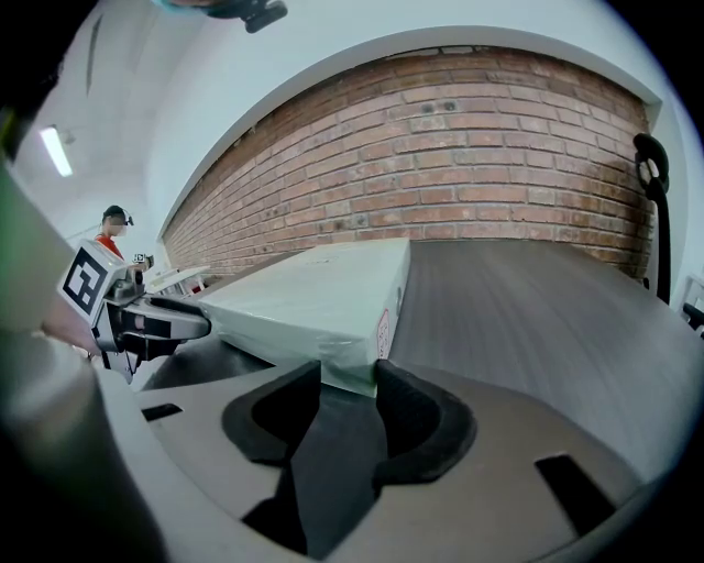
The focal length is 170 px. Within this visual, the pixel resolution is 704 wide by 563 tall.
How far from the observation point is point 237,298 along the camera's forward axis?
0.154 m

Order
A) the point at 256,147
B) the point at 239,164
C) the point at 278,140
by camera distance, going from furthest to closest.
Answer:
the point at 239,164, the point at 256,147, the point at 278,140

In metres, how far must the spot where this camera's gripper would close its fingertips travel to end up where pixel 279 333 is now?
0.052

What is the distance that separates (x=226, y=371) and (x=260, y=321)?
94mm

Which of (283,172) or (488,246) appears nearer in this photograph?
(488,246)

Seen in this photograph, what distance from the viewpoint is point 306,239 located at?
0.744 m

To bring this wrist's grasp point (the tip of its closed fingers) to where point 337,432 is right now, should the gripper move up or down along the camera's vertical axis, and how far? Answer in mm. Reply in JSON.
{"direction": "down", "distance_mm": 56}

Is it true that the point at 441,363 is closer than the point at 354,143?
Yes

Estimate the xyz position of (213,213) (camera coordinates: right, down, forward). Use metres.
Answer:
(-1.033, -0.489, 1.002)

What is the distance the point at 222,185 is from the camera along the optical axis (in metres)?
0.849

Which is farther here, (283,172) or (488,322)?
(283,172)

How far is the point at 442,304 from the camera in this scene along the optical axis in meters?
0.207

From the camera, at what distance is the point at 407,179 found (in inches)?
19.08

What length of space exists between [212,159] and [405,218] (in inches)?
45.65

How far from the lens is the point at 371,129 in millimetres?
453

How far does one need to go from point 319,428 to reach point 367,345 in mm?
75

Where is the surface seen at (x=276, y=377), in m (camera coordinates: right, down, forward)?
(-0.038, 0.052, 0.075)

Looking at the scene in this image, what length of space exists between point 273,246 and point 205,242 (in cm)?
99.4

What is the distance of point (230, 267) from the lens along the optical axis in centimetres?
115.1

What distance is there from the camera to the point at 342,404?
11.3cm

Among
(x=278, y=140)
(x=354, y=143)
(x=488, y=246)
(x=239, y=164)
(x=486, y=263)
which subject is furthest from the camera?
(x=239, y=164)

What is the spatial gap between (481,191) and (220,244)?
1593 mm

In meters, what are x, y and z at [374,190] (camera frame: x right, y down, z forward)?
(0.085, -0.309, 0.543)

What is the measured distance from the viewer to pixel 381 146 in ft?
1.542

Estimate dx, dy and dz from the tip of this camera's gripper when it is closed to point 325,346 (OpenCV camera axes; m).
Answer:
(-0.011, -0.005, 0.003)

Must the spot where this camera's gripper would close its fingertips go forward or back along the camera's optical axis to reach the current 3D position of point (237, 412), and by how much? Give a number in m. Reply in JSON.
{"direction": "back", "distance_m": 0.062}

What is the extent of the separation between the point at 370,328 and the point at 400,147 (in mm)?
593
